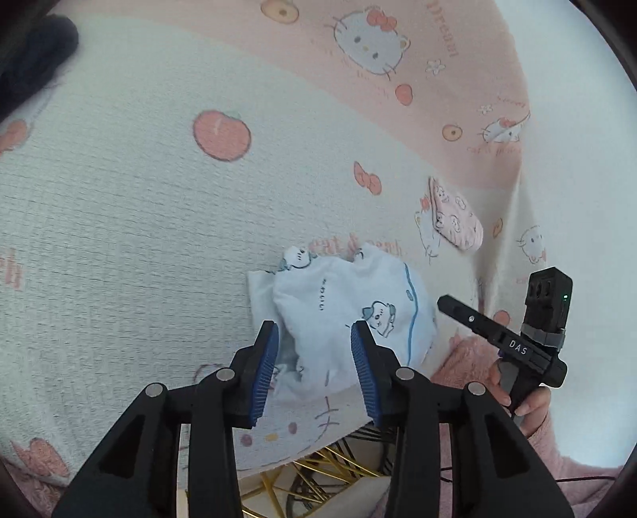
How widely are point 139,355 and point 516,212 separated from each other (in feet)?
2.914

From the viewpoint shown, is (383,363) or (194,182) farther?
(194,182)

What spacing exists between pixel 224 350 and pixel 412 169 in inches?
16.16

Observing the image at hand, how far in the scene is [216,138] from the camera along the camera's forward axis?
16.1 centimetres

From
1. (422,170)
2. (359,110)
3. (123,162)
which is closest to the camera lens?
(123,162)

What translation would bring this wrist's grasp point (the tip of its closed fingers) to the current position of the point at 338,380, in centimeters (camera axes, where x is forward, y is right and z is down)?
(2.6, 1.6, 4.6)

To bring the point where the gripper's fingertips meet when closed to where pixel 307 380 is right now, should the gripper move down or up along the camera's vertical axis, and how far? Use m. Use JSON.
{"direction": "down", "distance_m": 0.040}

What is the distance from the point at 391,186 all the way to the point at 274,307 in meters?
0.251

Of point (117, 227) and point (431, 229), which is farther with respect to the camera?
point (431, 229)

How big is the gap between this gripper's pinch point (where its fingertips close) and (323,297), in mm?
35

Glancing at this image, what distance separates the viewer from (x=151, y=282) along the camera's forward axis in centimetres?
11.6

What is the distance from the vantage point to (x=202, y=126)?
154 millimetres

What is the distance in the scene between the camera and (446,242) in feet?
1.400

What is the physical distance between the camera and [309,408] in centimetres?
16.8

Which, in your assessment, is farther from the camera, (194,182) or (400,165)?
(400,165)

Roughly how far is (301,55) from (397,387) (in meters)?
0.394

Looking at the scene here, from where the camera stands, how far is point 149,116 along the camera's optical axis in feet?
0.408

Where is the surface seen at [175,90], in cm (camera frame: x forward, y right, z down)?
(14.0, -11.4, -14.1)

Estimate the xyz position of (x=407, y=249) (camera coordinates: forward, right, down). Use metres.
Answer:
(0.312, 0.121, -0.019)

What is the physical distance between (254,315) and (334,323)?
53 mm

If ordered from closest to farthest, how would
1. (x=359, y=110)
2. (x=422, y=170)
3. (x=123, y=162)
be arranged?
1. (x=123, y=162)
2. (x=359, y=110)
3. (x=422, y=170)

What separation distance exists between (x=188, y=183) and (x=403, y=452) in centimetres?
17.5

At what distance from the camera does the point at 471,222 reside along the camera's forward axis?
1.610 feet

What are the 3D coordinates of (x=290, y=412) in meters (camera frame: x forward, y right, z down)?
(0.157, -0.019, 0.109)

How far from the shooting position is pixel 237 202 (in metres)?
0.165

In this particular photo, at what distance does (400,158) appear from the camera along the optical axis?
0.371 m

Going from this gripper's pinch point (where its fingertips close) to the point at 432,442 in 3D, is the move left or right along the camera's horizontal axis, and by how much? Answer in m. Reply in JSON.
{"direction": "right", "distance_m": 0.031}
